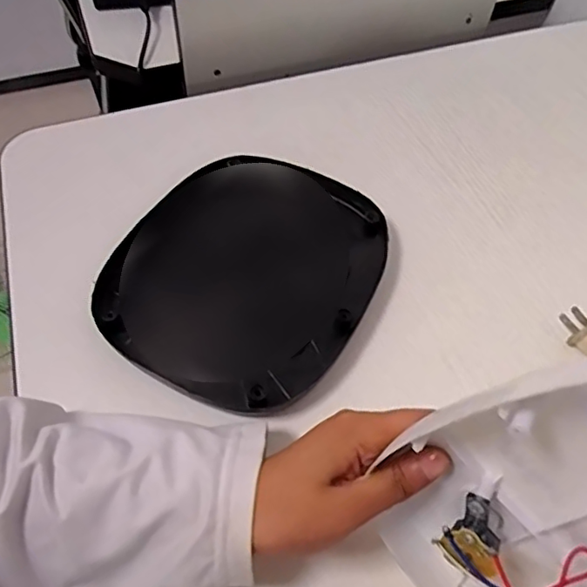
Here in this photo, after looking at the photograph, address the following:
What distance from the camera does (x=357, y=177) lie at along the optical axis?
0.505m

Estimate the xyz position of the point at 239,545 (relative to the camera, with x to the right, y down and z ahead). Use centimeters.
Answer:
(-2.7, 12.1, 27.6)

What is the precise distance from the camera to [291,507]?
0.894 feet

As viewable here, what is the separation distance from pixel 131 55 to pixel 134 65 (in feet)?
0.040

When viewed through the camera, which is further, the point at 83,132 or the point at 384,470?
the point at 83,132

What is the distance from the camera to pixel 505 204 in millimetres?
497

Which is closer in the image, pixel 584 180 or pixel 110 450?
pixel 110 450

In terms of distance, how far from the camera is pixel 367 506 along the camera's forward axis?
273 millimetres

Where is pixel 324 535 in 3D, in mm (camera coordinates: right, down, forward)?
(14, 114, 272)

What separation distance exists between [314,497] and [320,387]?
0.379 feet

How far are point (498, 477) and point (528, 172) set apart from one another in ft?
1.143

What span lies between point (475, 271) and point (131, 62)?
41.1 centimetres

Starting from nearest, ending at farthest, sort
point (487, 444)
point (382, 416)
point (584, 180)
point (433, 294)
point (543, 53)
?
1. point (487, 444)
2. point (382, 416)
3. point (433, 294)
4. point (584, 180)
5. point (543, 53)

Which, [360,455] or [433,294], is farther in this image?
[433,294]

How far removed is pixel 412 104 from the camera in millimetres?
557

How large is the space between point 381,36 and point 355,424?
1.807ft

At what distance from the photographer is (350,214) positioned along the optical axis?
470mm

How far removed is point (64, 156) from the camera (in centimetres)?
56.7

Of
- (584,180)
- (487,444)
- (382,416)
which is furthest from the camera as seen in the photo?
(584,180)

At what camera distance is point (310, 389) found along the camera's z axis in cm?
38.1

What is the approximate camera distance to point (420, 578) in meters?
0.309

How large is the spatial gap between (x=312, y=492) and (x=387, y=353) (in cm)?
15.7

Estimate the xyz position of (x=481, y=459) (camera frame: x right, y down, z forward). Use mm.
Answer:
(84, 74, 264)
